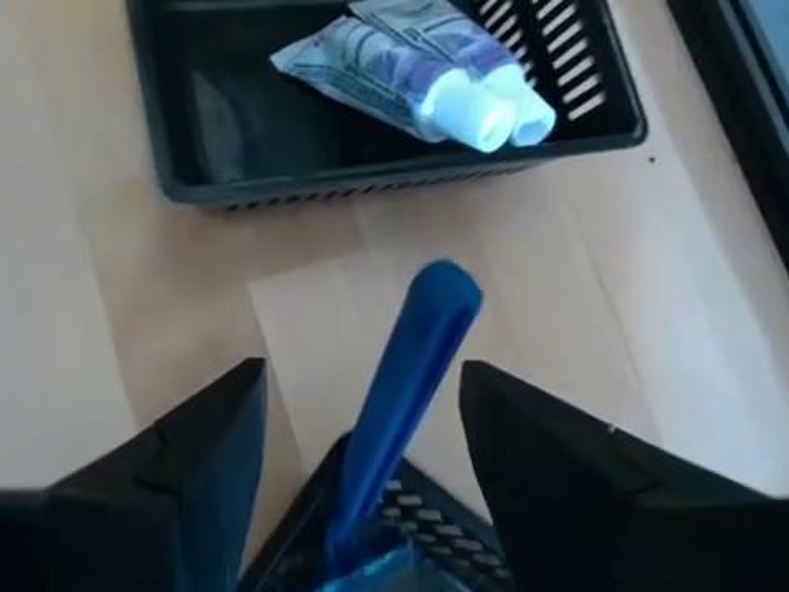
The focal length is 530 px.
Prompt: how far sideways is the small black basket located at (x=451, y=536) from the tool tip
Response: 0.030 metres to the right

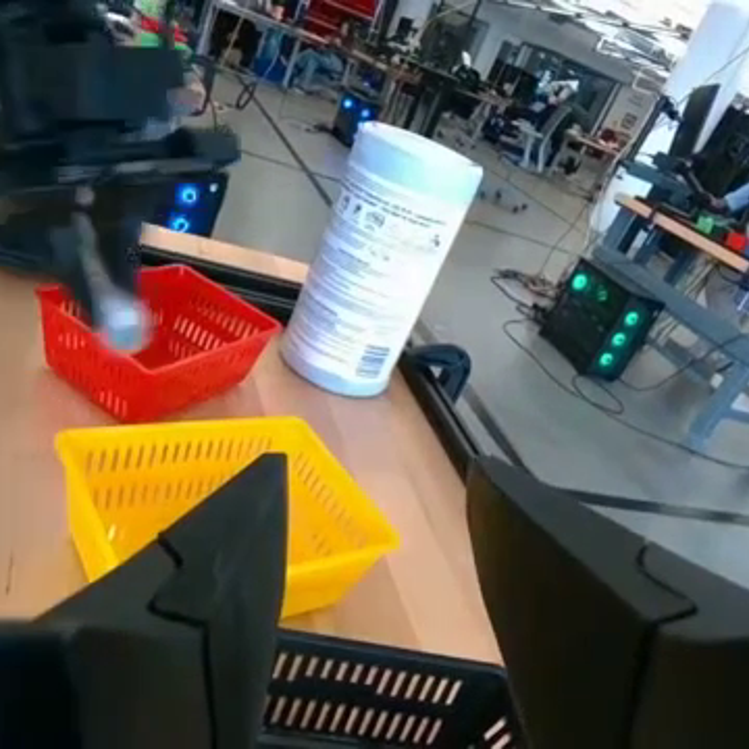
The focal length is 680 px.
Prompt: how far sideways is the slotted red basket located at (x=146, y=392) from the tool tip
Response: 0.124 metres to the left

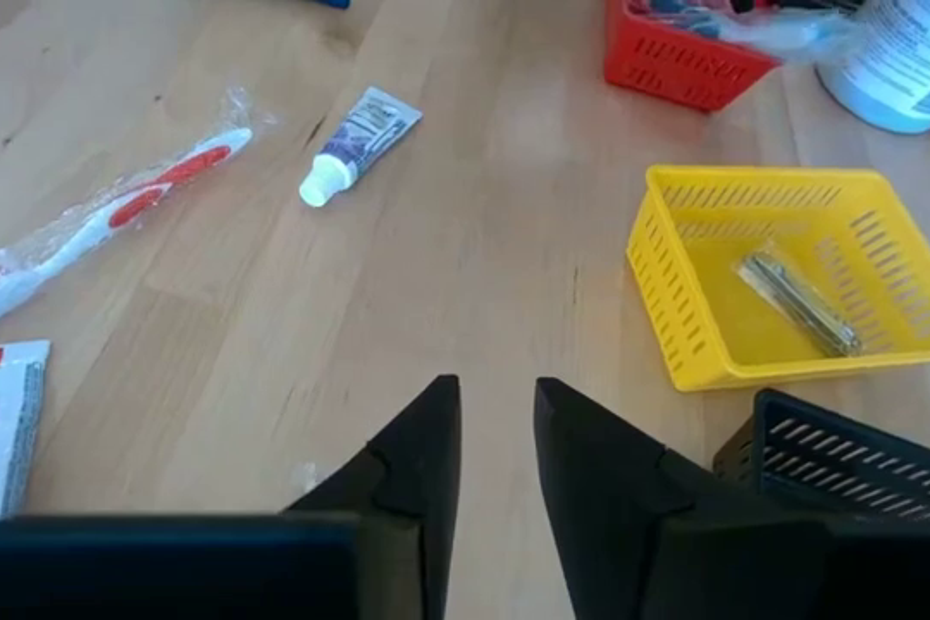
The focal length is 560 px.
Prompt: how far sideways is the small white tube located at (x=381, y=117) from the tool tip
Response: 0.051 metres to the left

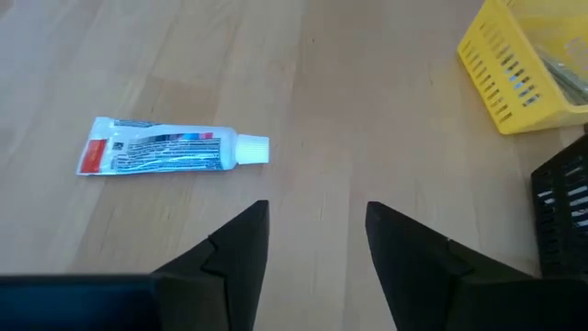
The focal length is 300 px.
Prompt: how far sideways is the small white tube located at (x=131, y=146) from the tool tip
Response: 0.100 metres to the left

